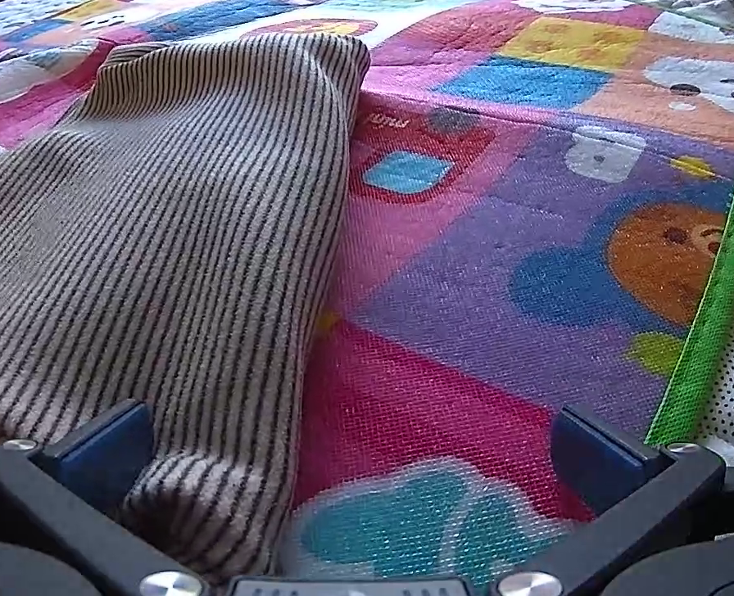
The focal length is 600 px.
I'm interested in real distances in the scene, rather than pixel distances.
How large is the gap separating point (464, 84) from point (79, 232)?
0.273 meters

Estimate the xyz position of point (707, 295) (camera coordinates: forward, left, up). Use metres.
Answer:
(0.193, -0.121, -0.001)

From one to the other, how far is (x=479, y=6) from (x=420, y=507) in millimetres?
524

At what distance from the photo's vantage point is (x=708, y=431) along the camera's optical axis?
0.521 feet

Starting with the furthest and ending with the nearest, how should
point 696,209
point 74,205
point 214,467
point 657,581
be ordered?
point 696,209 > point 74,205 > point 214,467 > point 657,581

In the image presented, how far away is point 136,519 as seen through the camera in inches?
4.81

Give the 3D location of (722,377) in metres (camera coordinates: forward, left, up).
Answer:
(0.171, -0.113, -0.027)

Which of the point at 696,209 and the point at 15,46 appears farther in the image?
the point at 15,46

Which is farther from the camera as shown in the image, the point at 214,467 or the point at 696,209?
the point at 696,209

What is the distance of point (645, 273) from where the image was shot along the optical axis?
20.6 centimetres

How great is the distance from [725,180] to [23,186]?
1.017 feet

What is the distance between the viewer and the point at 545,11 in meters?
0.501

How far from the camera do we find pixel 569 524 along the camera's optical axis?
0.137 metres

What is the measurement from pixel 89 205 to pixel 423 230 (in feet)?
0.426

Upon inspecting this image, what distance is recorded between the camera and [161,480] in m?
0.124

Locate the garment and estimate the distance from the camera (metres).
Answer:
(179, 234), 0.191 metres

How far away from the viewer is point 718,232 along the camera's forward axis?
0.220 m

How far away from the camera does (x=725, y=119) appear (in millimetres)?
299
